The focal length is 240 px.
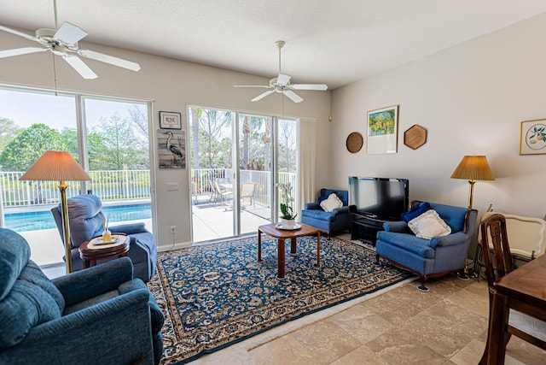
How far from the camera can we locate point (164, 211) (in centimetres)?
376

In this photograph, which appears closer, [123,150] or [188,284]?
[188,284]

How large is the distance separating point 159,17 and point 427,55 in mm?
3615

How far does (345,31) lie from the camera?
9.47 feet

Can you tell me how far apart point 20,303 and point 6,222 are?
2940 mm

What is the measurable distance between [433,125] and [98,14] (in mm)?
4395

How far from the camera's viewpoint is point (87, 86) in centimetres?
319

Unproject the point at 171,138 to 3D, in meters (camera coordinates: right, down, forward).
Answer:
(-1.56, -0.68, 3.73)

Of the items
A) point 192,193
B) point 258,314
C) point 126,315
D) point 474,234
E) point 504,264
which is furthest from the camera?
point 192,193

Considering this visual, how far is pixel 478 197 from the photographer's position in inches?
124

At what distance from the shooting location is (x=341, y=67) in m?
4.04

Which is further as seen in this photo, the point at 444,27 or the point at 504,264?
the point at 444,27

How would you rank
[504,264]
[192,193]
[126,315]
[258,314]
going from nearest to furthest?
[126,315], [504,264], [258,314], [192,193]

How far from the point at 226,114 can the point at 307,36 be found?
187cm

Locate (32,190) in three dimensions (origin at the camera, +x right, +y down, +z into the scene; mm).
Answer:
(-3081, 99, 3129)

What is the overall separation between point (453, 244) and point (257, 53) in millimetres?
3456

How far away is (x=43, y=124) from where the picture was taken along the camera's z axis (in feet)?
10.1

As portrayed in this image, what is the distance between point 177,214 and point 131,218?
0.64 meters

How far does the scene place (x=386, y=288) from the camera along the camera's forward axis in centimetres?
268

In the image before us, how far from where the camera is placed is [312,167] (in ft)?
16.9

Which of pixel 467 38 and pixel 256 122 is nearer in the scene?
pixel 467 38

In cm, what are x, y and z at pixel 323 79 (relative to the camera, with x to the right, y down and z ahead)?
(96, -194, 463)

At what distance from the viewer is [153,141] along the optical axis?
11.9ft
